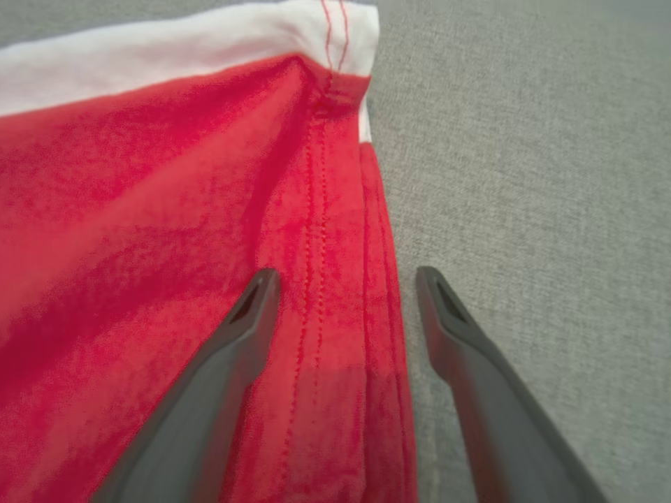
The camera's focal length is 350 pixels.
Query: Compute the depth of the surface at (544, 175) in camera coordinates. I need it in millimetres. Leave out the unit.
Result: 127
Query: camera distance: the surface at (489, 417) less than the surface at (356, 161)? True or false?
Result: true
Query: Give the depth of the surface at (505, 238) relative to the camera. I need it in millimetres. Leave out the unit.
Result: 116
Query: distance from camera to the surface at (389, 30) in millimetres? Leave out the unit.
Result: 153
